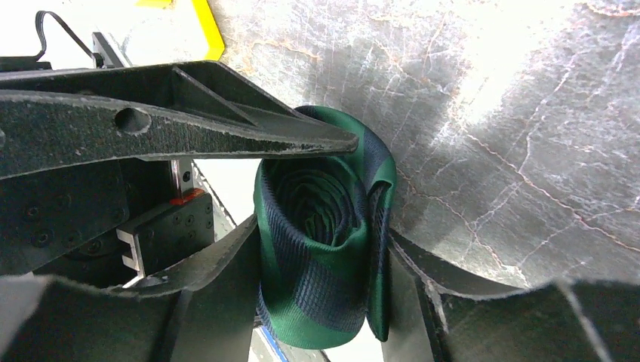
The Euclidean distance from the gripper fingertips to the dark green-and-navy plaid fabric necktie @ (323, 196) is 2 cm.
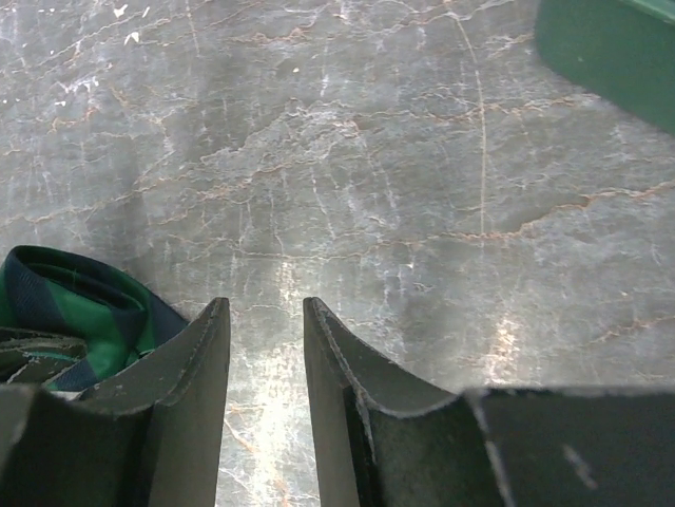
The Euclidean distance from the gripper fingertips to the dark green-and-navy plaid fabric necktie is 14 cm.
